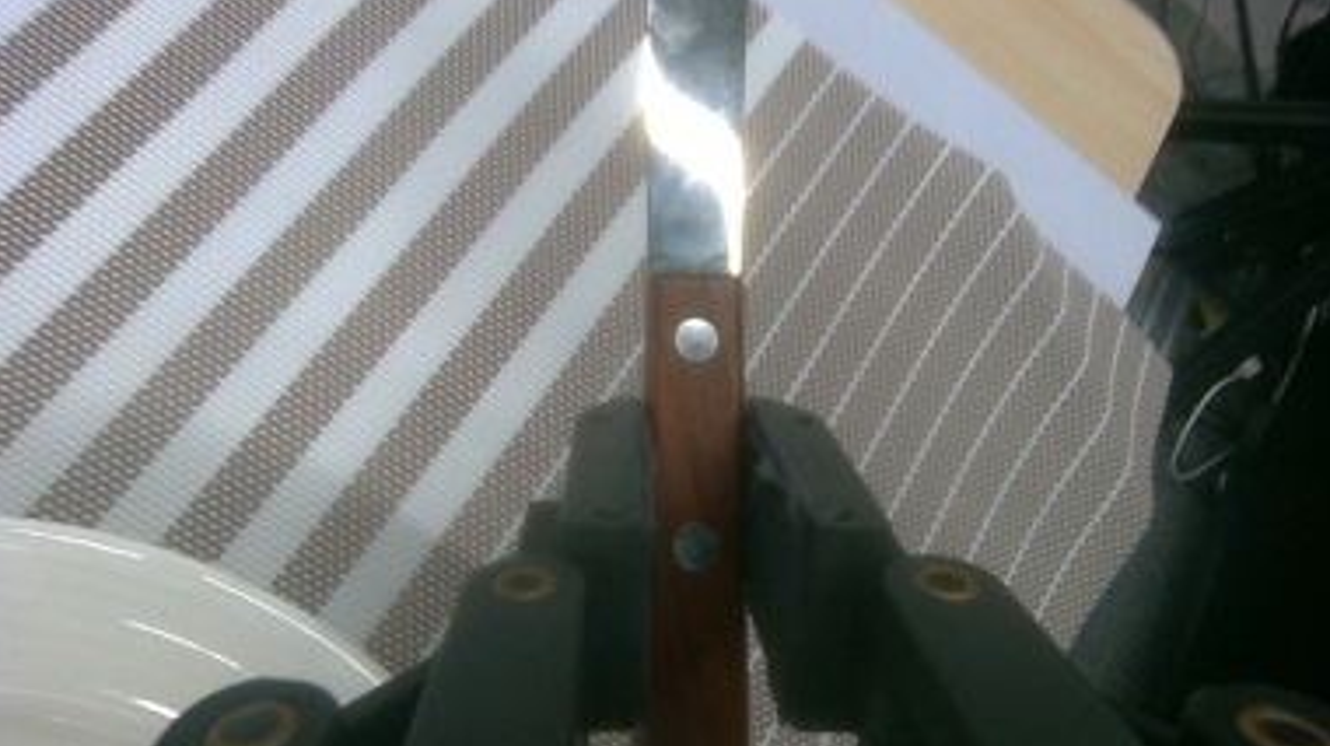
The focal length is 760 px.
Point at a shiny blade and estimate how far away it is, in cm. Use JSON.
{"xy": [712, 92], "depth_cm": 9.1}
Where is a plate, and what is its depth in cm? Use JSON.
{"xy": [68, 628], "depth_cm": 12.4}
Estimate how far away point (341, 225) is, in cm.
17.5
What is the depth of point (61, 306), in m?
0.158
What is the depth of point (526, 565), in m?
0.072
